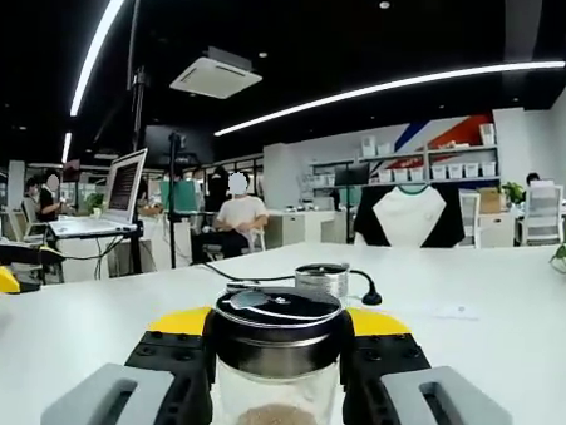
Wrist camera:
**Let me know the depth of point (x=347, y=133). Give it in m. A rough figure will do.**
5.5 m.

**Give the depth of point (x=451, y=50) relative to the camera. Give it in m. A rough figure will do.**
Depth: 2.6 m.

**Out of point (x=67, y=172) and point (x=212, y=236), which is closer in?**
It's point (x=212, y=236).

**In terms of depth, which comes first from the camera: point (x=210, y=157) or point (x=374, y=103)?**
Looks like point (x=210, y=157).

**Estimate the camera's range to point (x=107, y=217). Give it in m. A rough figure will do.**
Somewhere near 0.8 m.

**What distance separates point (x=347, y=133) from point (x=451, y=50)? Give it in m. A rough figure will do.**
Close to 3.1 m.

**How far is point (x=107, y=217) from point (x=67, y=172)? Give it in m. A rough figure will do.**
Just about 3.8 m.

